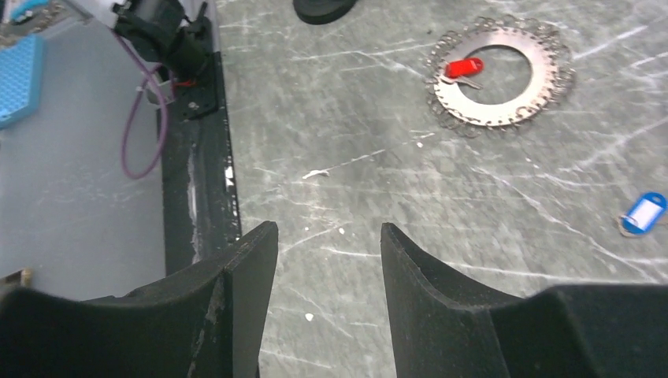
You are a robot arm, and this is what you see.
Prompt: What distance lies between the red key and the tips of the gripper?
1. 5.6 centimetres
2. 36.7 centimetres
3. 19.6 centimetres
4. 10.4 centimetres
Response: 2

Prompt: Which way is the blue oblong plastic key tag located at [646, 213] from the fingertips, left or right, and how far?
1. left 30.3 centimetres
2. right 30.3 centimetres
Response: 2

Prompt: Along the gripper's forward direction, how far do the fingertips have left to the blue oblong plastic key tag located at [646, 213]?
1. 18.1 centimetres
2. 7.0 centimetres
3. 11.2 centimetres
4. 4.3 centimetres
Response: 3

